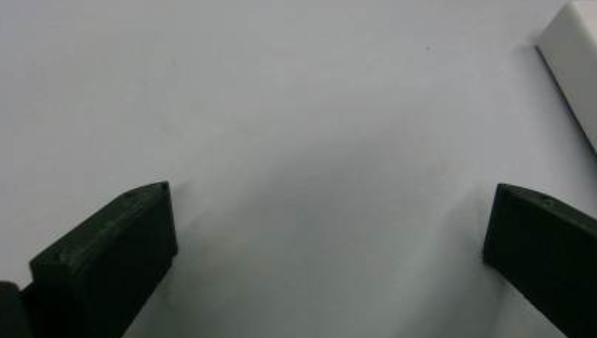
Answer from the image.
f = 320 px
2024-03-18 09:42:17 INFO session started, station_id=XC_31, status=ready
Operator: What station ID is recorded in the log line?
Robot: The recorded station ID is XC_31.
Operator: How far from the camera would you say the point at column 387, row 138 is? Answer in cm.
Robot: 11.5 centimetres
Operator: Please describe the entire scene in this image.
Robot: The image shows a plain, light grey surface with soft shadows across it. Two dark gripper fingers enter the view from the lower left and lower right. Part of a white object with straight edges is visible at the upper right edge.
Operator: The point at column 211, row 191: more than 4.6 centimetres from the lens or not?
Robot: Yep
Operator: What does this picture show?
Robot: The picture shows two dark gripper fingers over a mostly empty, light grey surface, with part of a white object at the upper right edge.
Operator: The point at column 387, row 138 and the point at column 568, row 304: distance? Answer in cm.
Robot: 6.8 centimetres
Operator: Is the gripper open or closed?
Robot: The gripper is open.
Operator: How far is the point at column 366, row 216 away from the spot at column 581, row 77? Answer in cm.
Robot: 9.2 centimetres
